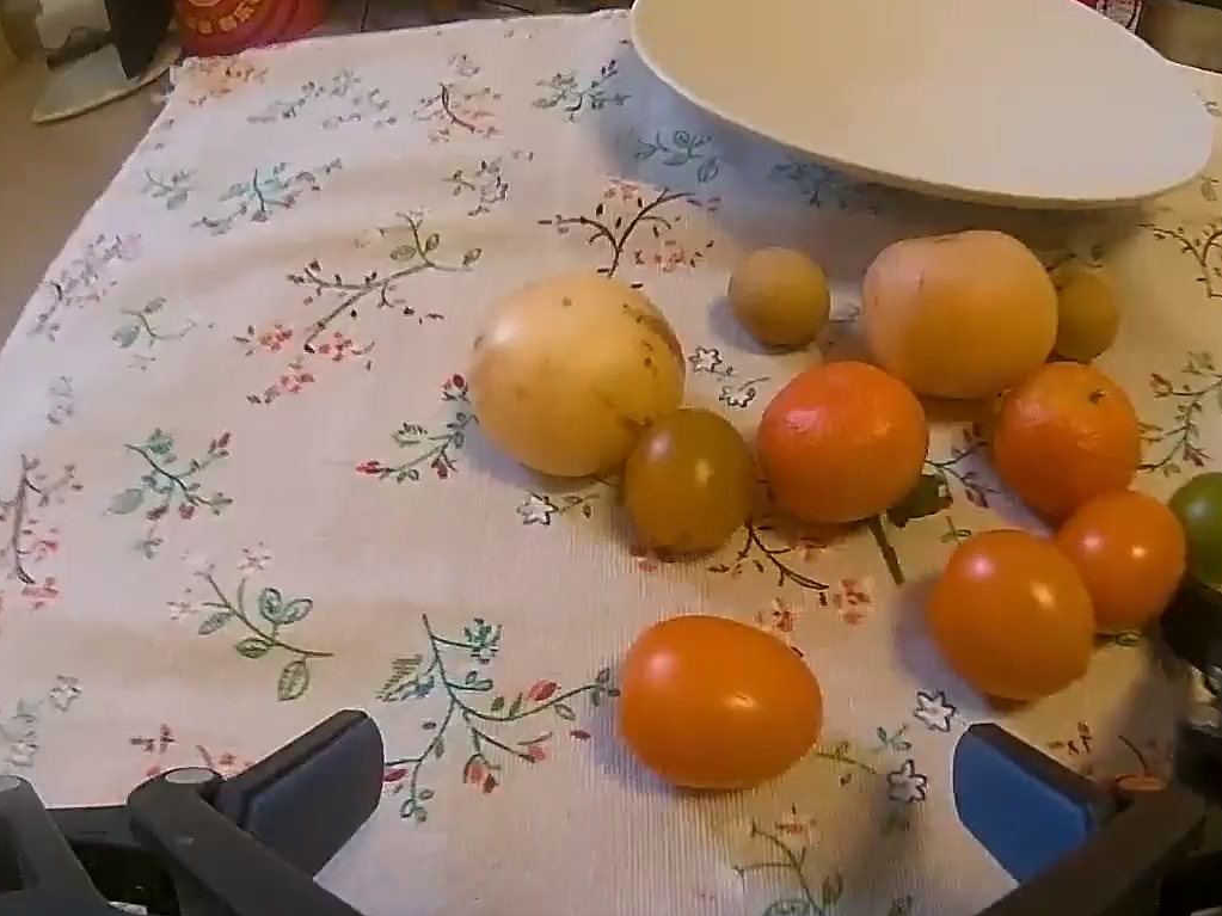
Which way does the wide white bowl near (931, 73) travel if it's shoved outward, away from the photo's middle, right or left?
Right.

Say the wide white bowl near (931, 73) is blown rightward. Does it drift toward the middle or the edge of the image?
The edge.

